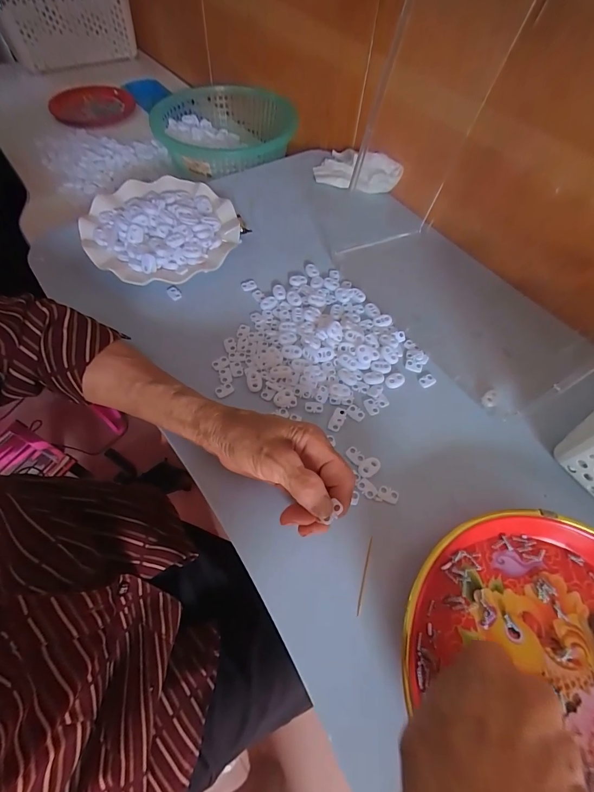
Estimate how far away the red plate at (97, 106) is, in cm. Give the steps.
Edge pixels: (49, 110), (136, 103)
True span ≈ 18.8 cm
Span in the image = √((136 − 49)² + (110 − 103)²) = 87 px
Focal length ≈ 350 px
Distance = focal length × true span / span in the image = 350 × 18.8 / 87 = 75.6 cm
